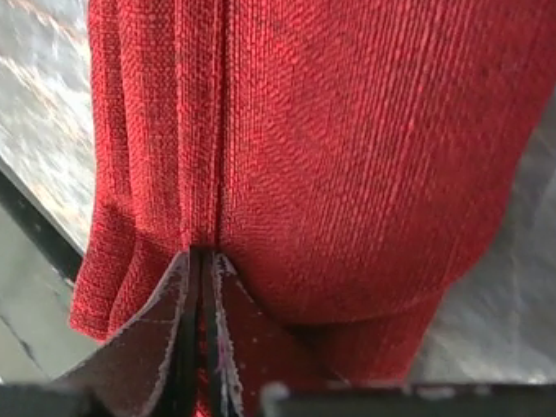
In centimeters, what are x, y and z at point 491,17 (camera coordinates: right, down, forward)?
(2.7, -2.4, 8.4)

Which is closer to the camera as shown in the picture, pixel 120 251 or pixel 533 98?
pixel 533 98

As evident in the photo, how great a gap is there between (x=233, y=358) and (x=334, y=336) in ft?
0.14

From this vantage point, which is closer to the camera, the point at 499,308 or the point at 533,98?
the point at 533,98

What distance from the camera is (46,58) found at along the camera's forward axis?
0.18 metres

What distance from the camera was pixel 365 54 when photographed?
9.5cm

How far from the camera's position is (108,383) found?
7.7cm

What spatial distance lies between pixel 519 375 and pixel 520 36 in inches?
2.48

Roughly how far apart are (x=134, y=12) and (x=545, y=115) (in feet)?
0.24

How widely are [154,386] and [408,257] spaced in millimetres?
49

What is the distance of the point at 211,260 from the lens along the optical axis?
0.13 metres

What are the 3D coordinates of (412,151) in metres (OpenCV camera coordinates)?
(0.020, -0.009, 0.097)

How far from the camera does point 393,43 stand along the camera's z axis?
0.09 meters

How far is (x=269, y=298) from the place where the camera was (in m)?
0.13

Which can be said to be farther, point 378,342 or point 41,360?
point 41,360

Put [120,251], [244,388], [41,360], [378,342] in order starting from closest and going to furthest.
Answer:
[244,388] < [378,342] < [120,251] < [41,360]

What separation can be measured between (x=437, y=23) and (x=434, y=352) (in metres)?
0.07

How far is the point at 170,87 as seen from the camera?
0.12m

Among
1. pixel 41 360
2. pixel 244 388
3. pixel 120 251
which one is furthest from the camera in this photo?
pixel 41 360

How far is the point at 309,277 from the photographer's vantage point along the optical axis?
0.12 metres

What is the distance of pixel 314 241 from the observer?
114mm

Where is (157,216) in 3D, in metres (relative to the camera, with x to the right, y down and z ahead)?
(-0.027, 0.002, 0.141)

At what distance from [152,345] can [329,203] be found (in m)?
0.04
